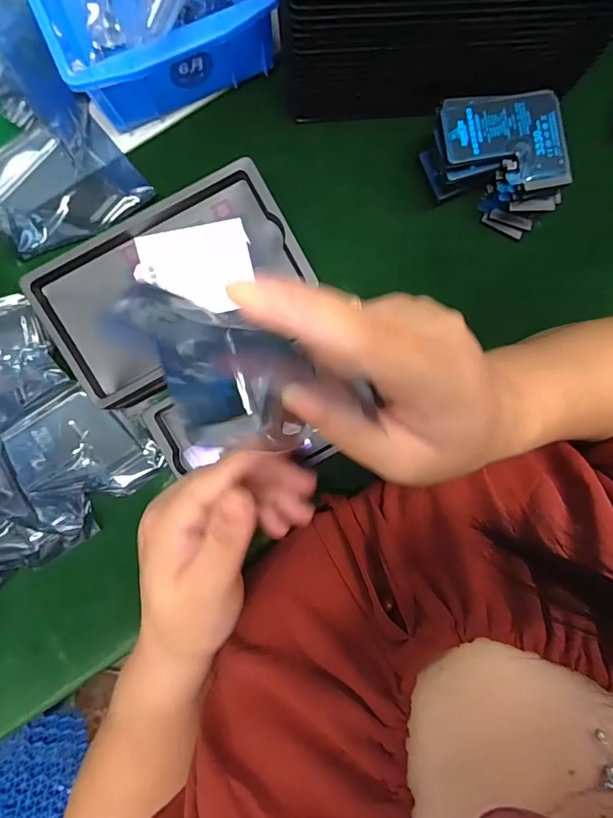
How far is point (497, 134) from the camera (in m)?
0.283
